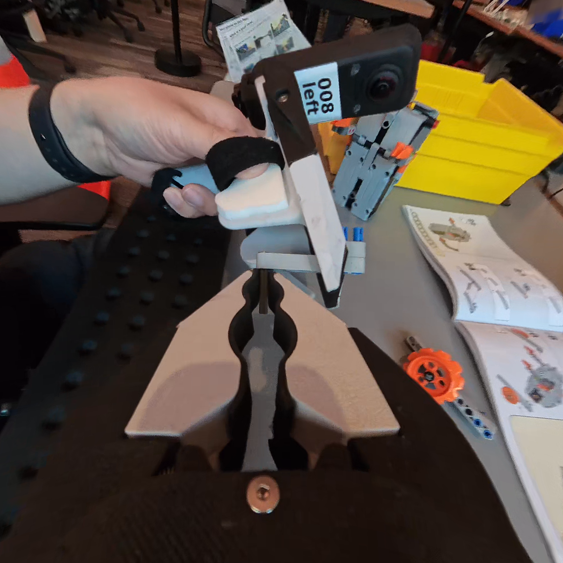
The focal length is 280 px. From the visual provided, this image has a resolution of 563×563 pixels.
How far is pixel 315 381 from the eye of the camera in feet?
0.246

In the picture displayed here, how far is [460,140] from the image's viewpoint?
36.7cm

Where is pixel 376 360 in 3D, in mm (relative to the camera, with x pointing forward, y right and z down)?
(83, 28, 24)

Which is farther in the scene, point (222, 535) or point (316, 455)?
point (316, 455)

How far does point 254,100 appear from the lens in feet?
0.691

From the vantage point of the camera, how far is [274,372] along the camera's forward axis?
209mm

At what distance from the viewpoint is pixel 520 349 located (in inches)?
10.24

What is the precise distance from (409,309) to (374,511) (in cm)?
25.7

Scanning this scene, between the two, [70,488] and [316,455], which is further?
[316,455]

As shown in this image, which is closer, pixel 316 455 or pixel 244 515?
pixel 244 515

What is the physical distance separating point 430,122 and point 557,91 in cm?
255.3

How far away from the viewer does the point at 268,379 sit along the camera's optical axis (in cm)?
20.4

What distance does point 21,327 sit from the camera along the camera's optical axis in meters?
0.240

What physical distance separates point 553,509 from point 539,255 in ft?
1.017

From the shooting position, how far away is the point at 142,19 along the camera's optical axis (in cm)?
304.2

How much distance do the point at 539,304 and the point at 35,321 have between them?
19.91 inches

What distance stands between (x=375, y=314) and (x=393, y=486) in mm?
226

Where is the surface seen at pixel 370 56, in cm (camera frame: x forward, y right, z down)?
(18.7, 5.4, -13.9)

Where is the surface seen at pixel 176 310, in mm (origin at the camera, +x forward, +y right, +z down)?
(201, -77, 22)

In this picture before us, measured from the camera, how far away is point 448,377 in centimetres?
20.3

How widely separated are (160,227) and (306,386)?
22.4cm
